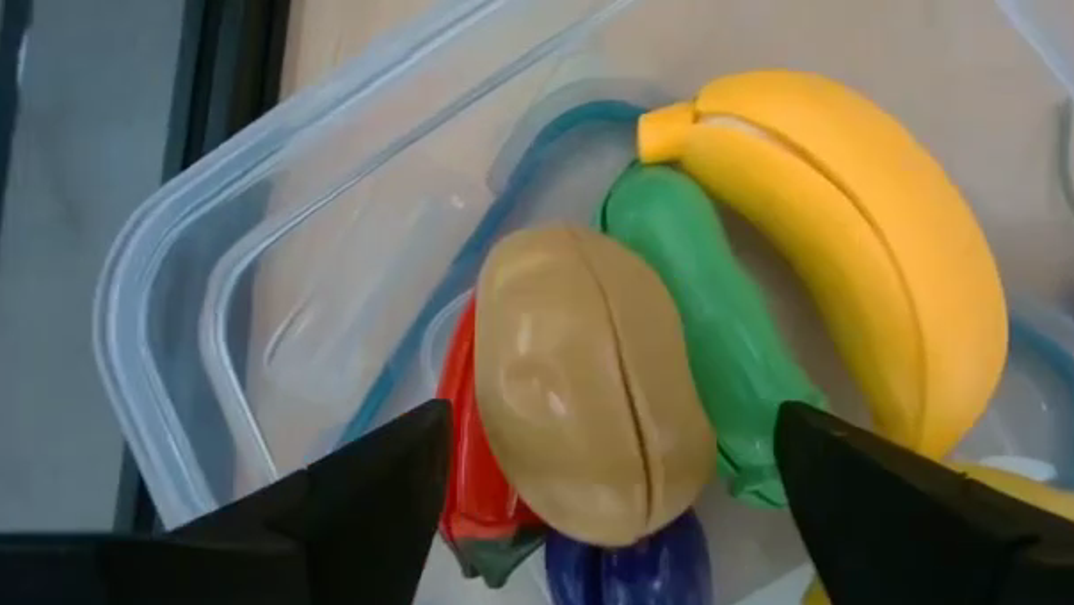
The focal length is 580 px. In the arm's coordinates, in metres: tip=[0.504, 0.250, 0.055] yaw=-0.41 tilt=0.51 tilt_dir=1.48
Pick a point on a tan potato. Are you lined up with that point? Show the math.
Tan potato: pixel (598, 427)
Spot straight below the gripper: (618, 426)
Offset right in the picture ≈ -0.002 m
Offset up in the picture ≈ 0.000 m
Picture right, in the arm's axes = (cos(yaw), sin(yaw)) = (cos(-0.41), sin(-0.41)) = (0.917, -0.399)
Picture up, in the arm's axes = (-sin(yaw), cos(yaw)) = (0.399, 0.917)
Move = offset right * picture right + offset up * picture up = -0.002 * (0.917, -0.399) + 0.000 * (0.399, 0.917) = (-0.002, 0.001) m
New position = tip + move = (0.504, 0.250) + (-0.002, 0.001) = (0.502, 0.251) m
Distance to move = sqrt((-0.002)^2 + 0.001^2) = 0.002 m
Lined up (within 0.02 m)? 0.002 < 0.02, so yes
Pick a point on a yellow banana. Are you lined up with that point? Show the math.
Yellow banana: pixel (795, 150)
Spot straight below the gripper: (618, 426)
Offset right in the picture ≈ 0.036 m
Offset up in the picture ≈ 0.055 m
Picture right, in the arm's axes = (cos(yaw), sin(yaw)) = (cos(-0.41), sin(-0.41)) = (0.917, -0.399)
Picture up, in the arm's axes = (-sin(yaw), cos(yaw)) = (0.399, 0.917)
Move = offset right * picture right + offset up * picture up = 0.036 * (0.917, -0.399) + 0.055 * (0.399, 0.917) = (0.055, 0.036) m
New position = tip + move = (0.504, 0.250) + (0.055, 0.036) = (0.559, 0.286) m
Distance to move = sqrt(0.055^2 + 0.036^2) = 0.066 m
Lined up (within 0.02 m)? 0.066 >= 0.02, so no
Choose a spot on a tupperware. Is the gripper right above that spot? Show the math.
Tupperware: pixel (288, 273)
Spot straight below the gripper: (618, 426)
Offset right in the picture ≈ -0.103 m
Offset up in the picture ≈ 0.043 m
Picture right, in the arm's axes = (cos(yaw), sin(yaw)) = (cos(-0.41), sin(-0.41)) = (0.917, -0.399)
Picture up, in the arm's axes = (-sin(yaw), cos(yaw)) = (0.399, 0.917)
Move = offset right * picture right + offset up * picture up = -0.103 * (0.917, -0.399) + 0.043 * (0.399, 0.917) = (-0.077, 0.081) m
New position = tip + move = (0.504, 0.250) + (-0.077, 0.081) = (0.427, 0.331) m
Distance to move = sqrt((-0.077)^2 + 0.081^2) = 0.112 m
Lined up (within 0.02 m)? 0.112 >= 0.02, so no
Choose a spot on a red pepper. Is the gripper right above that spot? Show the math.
Red pepper: pixel (491, 527)
Spot straight below the gripper: (618, 426)
Offset right in the picture ≈ -0.028 m
Offset up in the picture ≈ -0.022 m
Picture right, in the arm's axes = (cos(yaw), sin(yaw)) = (cos(-0.41), sin(-0.41)) = (0.917, -0.399)
Picture up, in the arm's axes = (-sin(yaw), cos(yaw)) = (0.399, 0.917)
Move = offset right * picture right + offset up * picture up = -0.028 * (0.917, -0.399) + (-0.022) * (0.399, 0.917) = (-0.034, -0.009) m
New position = tip + move = (0.504, 0.250) + (-0.034, -0.009) = (0.470, 0.241) m
Distance to move = sqrt((-0.034)^2 + (-0.009)^2) = 0.035 m
Lined up (within 0.02 m)? 0.035 >= 0.02, so no
